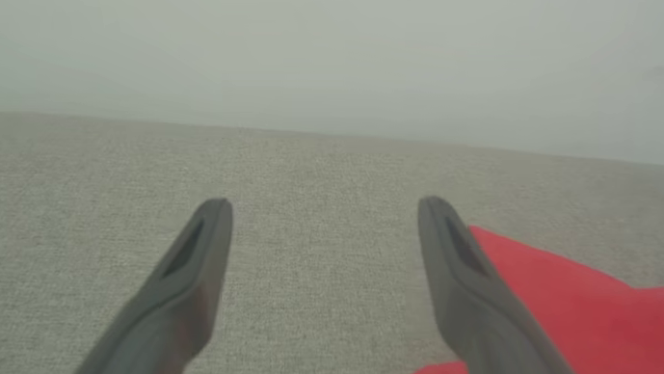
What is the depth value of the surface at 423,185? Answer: Depth: 15.1 in.
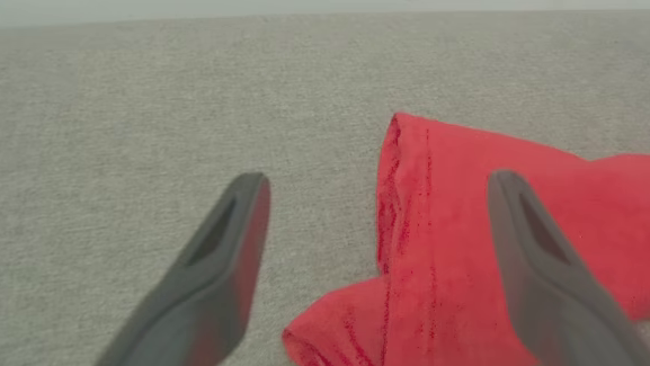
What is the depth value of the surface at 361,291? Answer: Depth: 8.4 in.
